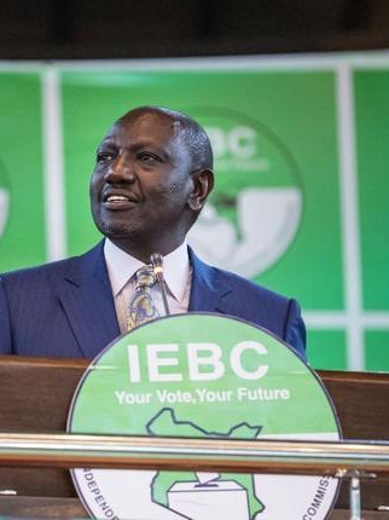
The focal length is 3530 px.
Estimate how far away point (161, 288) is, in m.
6.29
